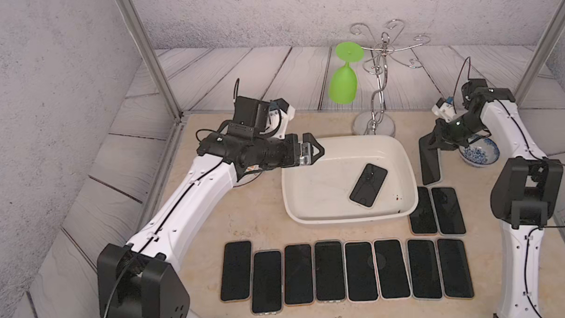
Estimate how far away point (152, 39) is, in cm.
105.2
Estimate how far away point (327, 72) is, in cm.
114.7
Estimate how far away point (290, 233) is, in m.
0.94
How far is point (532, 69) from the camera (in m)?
1.11
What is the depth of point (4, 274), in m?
0.60
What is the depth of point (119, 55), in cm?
95.9
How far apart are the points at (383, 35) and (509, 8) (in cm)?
38.0
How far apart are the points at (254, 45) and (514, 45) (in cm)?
79.1
